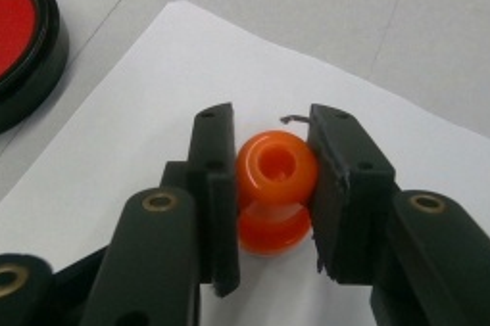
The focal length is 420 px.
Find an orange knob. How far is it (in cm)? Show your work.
Pixel: (277, 167)
Opposite edges: (276, 131), (276, 252)
Apparent size = 252 − 131 = 121 px
True size ≈ 3.1 cm
Depth = focal length × true size / apparent size = 420 × 3.1 / 121 = 10.8 cm
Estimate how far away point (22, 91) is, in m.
0.120
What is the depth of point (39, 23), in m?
0.127
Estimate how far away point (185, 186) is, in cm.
8.3
